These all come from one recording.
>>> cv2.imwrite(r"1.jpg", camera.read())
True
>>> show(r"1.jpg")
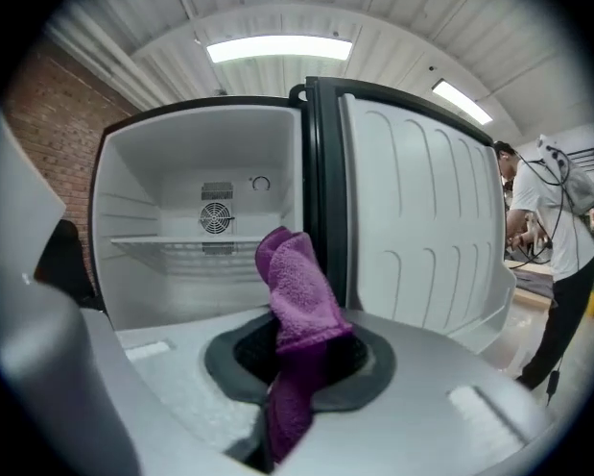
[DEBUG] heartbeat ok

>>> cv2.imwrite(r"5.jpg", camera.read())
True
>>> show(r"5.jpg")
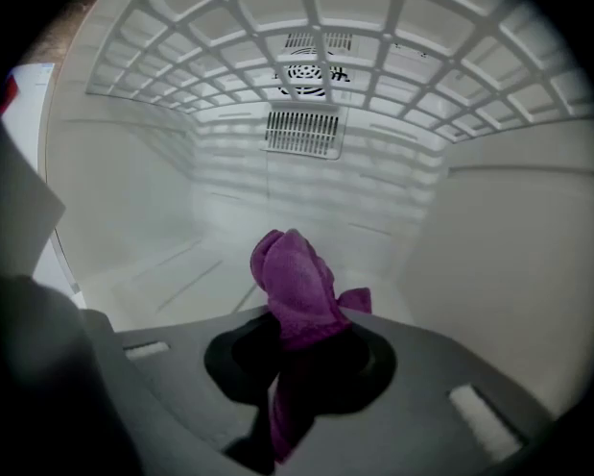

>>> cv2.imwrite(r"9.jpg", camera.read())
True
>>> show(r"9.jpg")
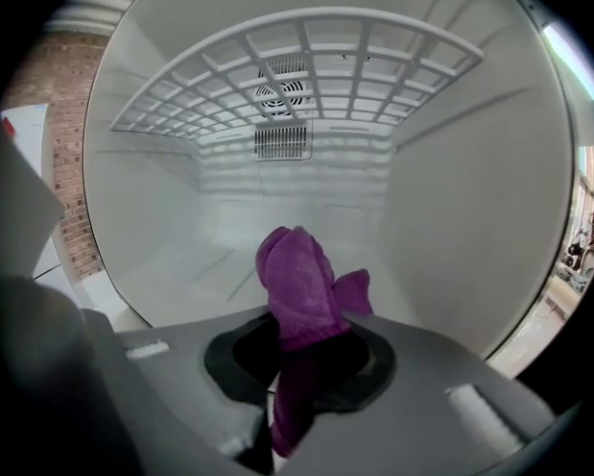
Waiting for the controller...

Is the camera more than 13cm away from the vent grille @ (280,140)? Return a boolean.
true

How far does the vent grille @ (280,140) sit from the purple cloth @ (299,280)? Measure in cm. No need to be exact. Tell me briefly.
Straight-line distance, the purple cloth @ (299,280) to the vent grille @ (280,140): 21cm.

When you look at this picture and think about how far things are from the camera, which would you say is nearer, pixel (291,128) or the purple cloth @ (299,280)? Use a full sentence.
In the comparison between pixel (291,128) and the purple cloth @ (299,280), the closer to the camera is the purple cloth @ (299,280).

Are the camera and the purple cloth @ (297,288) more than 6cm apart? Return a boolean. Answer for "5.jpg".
true

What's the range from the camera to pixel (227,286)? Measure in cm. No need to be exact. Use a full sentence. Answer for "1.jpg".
The z-distance from the camera to pixel (227,286) is 37cm.

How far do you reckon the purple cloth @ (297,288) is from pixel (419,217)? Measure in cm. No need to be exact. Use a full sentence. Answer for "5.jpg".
Going straight from the purple cloth @ (297,288) to pixel (419,217) covers 17cm.

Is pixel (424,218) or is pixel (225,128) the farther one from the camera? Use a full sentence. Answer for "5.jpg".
Between pixel (424,218) and pixel (225,128), the one lying at greater depth is pixel (225,128).

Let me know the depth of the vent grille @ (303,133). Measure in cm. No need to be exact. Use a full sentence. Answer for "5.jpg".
The vent grille @ (303,133) is at a depth of 15cm.

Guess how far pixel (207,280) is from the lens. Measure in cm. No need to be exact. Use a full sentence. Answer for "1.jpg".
Looking through the camera, pixel (207,280) is about 36cm away.

